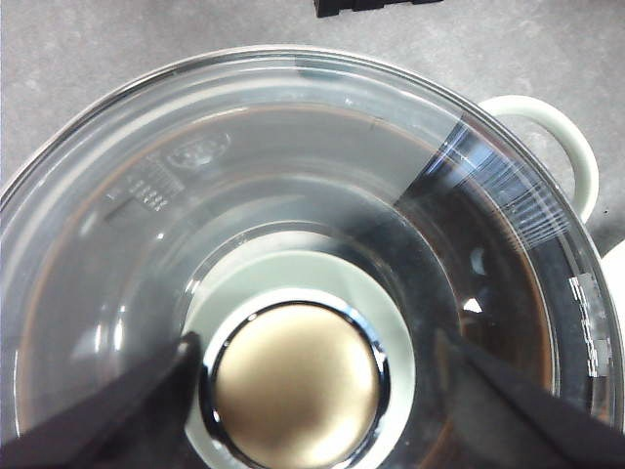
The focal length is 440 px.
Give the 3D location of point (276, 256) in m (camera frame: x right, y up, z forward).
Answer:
(-0.014, -0.007, 0.129)

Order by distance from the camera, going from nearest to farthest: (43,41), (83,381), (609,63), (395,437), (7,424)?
(395,437), (7,424), (83,381), (43,41), (609,63)

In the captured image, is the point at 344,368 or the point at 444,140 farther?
the point at 444,140

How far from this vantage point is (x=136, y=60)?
0.321 metres

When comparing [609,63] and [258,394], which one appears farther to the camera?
[609,63]

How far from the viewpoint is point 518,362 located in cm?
20.2

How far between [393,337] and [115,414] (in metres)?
0.078

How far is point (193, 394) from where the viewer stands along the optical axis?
10.6 centimetres

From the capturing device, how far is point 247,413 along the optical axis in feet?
0.339

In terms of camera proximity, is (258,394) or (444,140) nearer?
(258,394)

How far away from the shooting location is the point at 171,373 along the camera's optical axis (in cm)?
9.3

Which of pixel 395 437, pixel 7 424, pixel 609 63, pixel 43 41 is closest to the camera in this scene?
pixel 395 437

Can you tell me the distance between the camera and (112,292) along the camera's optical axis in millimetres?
203

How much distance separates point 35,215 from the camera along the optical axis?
164 millimetres

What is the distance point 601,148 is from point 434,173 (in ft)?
0.679

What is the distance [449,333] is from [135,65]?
1.002 ft

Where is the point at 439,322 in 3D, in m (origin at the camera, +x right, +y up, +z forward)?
(0.066, -0.051, 0.256)

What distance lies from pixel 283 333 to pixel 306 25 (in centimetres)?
28.9

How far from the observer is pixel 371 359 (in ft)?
0.350

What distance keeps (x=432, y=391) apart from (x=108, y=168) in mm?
141

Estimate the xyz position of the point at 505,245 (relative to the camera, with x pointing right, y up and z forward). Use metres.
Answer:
(0.079, -0.005, 0.196)

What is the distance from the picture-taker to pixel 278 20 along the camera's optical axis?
0.332 meters

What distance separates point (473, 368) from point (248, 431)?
53 millimetres
